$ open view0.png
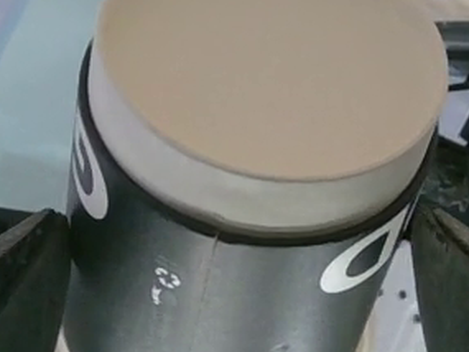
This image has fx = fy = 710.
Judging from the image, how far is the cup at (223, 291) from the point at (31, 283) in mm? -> 33
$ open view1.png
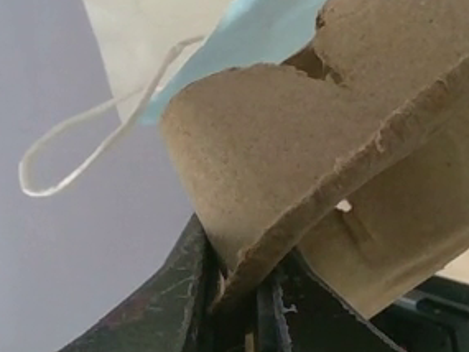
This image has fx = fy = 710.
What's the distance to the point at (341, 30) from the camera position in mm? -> 137
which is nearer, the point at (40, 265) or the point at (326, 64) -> point at (326, 64)
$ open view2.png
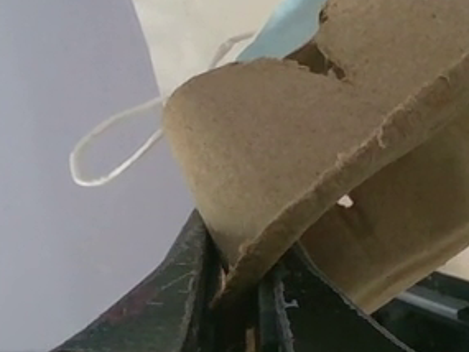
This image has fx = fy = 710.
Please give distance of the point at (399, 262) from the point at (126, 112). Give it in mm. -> 752
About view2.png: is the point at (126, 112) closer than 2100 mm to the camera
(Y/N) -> Y.
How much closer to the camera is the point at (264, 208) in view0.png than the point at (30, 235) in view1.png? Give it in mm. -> 742
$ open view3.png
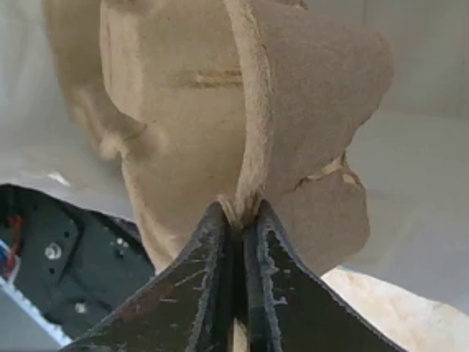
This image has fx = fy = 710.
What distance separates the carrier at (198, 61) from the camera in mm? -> 197
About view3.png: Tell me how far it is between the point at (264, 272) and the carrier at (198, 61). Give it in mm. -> 105
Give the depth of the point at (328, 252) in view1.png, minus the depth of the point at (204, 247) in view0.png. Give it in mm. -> 35
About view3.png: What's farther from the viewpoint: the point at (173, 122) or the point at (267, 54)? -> point at (173, 122)
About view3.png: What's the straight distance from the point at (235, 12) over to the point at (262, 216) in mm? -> 41
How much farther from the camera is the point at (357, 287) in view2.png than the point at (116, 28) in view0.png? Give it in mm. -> 32
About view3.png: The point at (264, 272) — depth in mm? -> 103
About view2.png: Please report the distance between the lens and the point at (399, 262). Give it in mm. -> 154
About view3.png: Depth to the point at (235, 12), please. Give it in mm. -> 139
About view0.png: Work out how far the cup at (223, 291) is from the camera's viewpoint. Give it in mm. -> 124
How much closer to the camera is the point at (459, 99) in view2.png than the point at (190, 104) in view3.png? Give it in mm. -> 96
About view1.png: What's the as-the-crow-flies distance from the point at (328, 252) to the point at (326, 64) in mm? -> 41
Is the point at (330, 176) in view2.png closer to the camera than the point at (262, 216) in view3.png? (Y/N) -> Y.
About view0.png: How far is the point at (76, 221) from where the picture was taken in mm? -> 140
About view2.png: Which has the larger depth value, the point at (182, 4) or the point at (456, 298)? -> point at (456, 298)
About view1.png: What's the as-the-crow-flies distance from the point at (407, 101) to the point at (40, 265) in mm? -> 799
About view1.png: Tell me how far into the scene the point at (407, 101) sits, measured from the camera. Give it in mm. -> 114
